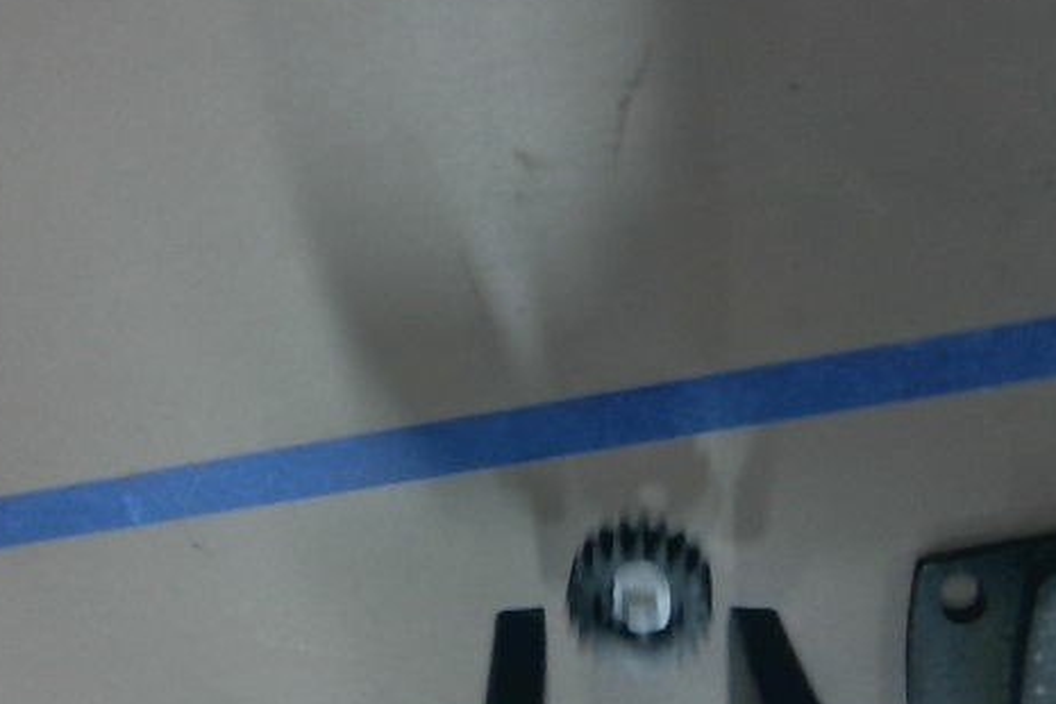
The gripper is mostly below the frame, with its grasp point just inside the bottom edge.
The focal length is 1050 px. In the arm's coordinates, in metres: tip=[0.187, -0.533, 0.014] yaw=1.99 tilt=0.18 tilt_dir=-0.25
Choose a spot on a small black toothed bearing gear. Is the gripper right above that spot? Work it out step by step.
Small black toothed bearing gear: pixel (641, 589)
Spot straight below the gripper: (638, 622)
Error right in the image ≈ 0.001 m
Error up in the image ≈ 0.006 m
Image right, in the arm's axes = (cos(yaw), sin(yaw)) = (cos(1.99), sin(1.99)) = (-0.407, 0.913)
Image up, in the arm's axes = (-sin(yaw), cos(yaw)) = (-0.913, -0.407)
Move = error right * image right + error up * image up = 0.001 * (-0.407, 0.913) + 0.006 * (-0.913, -0.407) = (-0.006, -0.002) m
New position = tip + move = (0.187, -0.533) + (-0.006, -0.002) = (0.181, -0.535) m
Length of the move = sqrt((-0.006)^2 + (-0.002)^2) = 0.006 m
Lined up (within 0.02 m)? 0.006 < 0.02, so yes
